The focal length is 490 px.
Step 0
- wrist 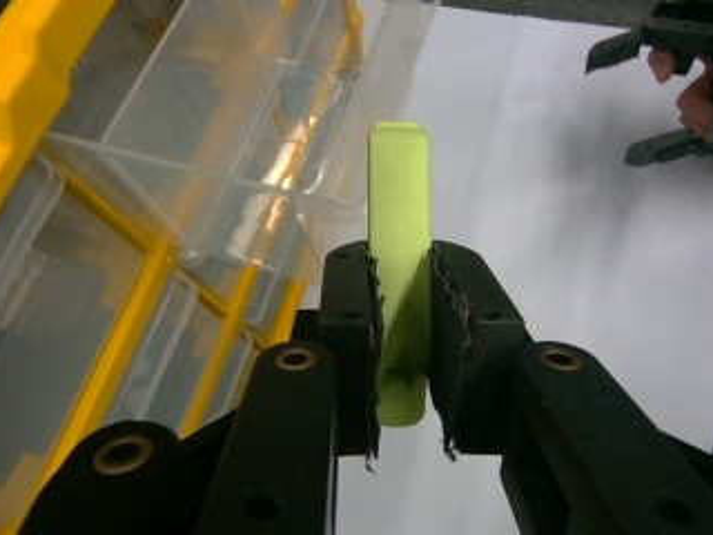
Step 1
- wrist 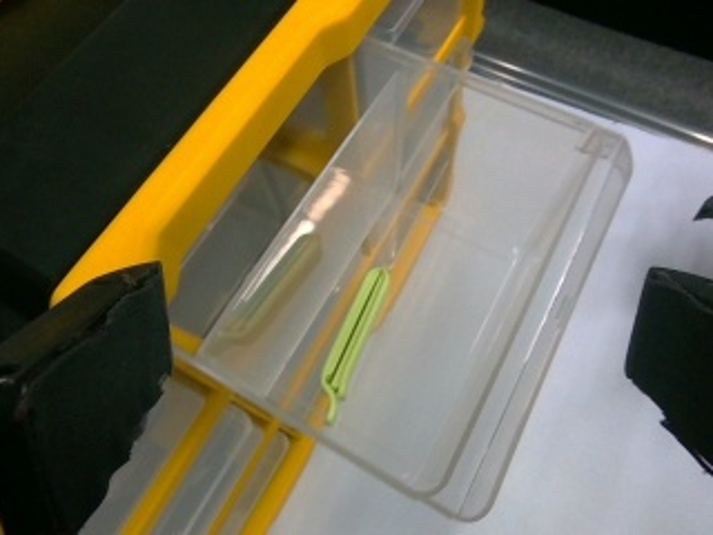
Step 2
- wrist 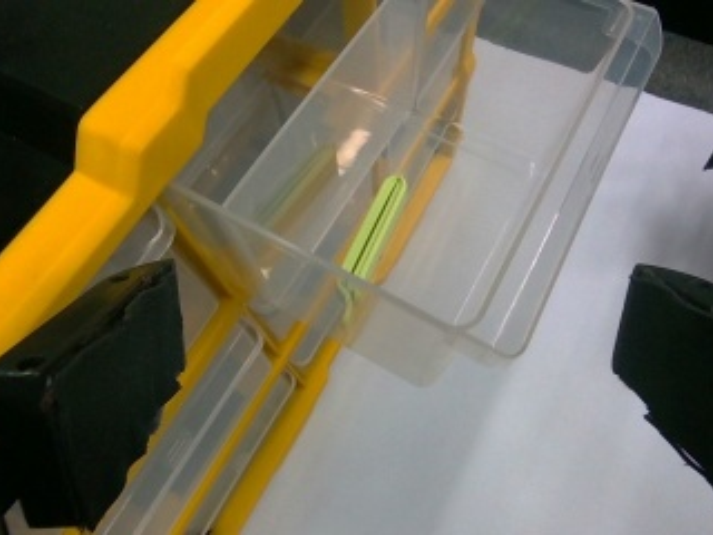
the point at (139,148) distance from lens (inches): 4.2
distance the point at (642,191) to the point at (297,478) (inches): 15.6
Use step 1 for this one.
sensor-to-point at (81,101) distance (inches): 5.2
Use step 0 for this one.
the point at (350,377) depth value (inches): 3.1
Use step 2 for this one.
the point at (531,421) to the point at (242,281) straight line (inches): 11.3
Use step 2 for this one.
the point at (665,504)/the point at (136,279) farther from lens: point at (665,504)
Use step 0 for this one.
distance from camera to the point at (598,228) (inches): 16.8
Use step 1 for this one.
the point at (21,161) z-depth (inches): 5.0
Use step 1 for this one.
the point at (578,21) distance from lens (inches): 49.6
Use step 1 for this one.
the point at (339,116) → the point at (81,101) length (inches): 4.2
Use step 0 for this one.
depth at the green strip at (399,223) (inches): 4.1
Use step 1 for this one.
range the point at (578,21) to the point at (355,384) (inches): 50.0
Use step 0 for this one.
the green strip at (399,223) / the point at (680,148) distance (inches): 12.2
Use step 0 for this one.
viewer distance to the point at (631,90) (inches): 18.8
